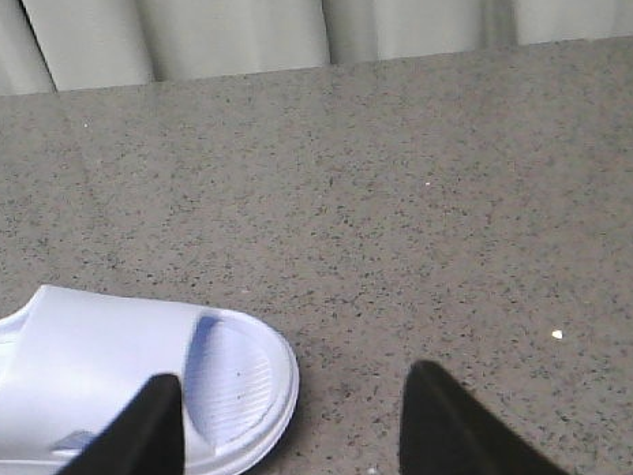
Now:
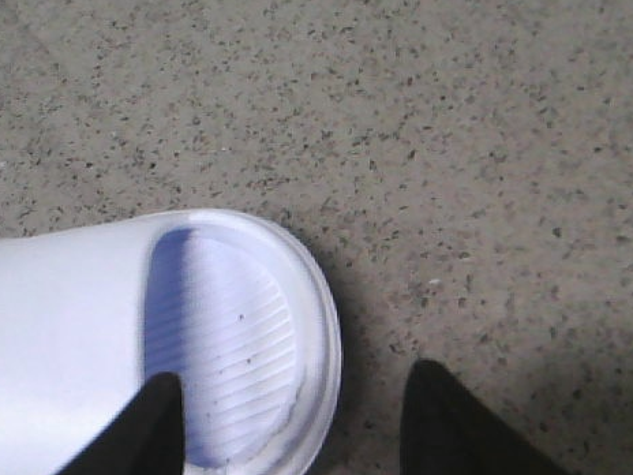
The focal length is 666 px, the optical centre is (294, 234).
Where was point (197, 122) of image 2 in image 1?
[228, 266]
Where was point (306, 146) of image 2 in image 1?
[295, 296]
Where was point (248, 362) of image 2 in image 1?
[238, 398]
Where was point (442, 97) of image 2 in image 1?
[383, 288]
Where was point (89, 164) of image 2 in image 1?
[149, 275]
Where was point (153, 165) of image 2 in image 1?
[193, 285]
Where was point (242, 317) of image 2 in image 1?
[239, 374]
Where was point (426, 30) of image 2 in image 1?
[382, 250]
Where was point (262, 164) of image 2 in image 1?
[266, 300]
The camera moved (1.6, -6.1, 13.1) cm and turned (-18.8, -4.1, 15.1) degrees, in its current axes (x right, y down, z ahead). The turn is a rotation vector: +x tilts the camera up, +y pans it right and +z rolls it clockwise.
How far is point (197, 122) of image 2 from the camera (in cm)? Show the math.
In image 1: (228, 266)
Lens distortion: small
Without the rotation = (228, 266) rotated by (18.8, 4.1, -15.1) degrees = (256, 56)
Disparity in y = 56 - 122 = -66 px
Pixels from centre = 56 - 234 = -178 px
Depth = (focal length × move down - pixels from centre × move ahead) / disparity = (666 × (-6.1) - (-178) × 13.1) / (-66) = (-4062.6 - (-2331.8)) / (-66) = -1730.8 / (-66) = 26.2 cm
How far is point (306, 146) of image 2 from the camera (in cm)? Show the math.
In image 1: (295, 296)
Lens distortion: small
Without the rotation = (295, 296) rotated by (18.8, 4.1, -15.1) degrees = (330, 68)
Disparity in y = 68 - 146 = -78 px
Pixels from centre = 68 - 234 = -166 px
Depth = (focal length × move down - pixels from centre × move ahead) / disparity = (666 × (-6.1) - (-166) × 13.1) / (-78) = (-4062.6 - (-2174.6)) / (-78) = -1888 / (-78) = 24.2 cm
